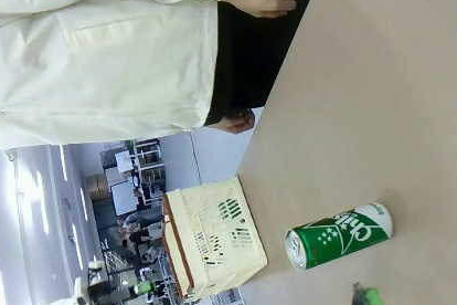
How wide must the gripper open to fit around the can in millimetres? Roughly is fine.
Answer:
approx. 48 millimeters
